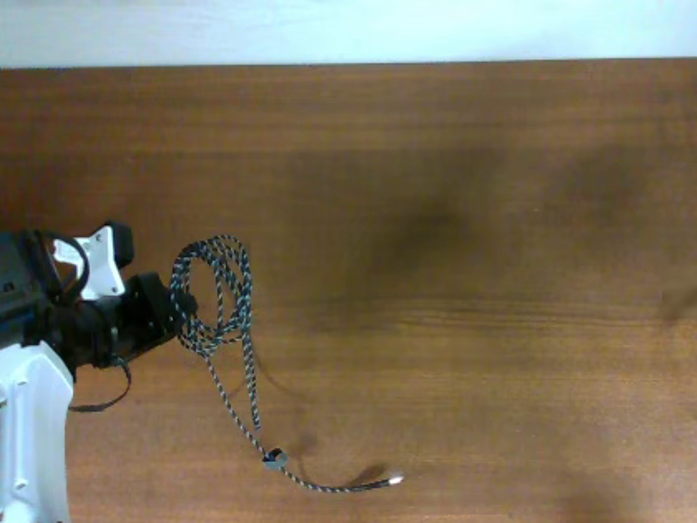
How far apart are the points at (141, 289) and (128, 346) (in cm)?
5.5
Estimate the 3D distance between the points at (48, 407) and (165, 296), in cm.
26.5
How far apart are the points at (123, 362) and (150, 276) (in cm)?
9.8
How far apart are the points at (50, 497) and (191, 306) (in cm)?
36.7
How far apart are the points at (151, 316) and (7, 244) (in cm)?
14.2
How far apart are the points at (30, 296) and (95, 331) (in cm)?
6.8
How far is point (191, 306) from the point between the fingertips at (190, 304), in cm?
0.8
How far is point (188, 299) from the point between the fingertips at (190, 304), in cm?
0.9
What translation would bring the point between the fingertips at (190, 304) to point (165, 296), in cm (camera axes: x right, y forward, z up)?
-1.5, -4.0, 0.9
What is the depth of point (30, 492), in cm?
45.4
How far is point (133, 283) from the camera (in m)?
0.720
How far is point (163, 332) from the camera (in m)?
0.715
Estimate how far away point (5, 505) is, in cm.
44.7
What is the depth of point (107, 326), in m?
0.690
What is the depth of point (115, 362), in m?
0.754
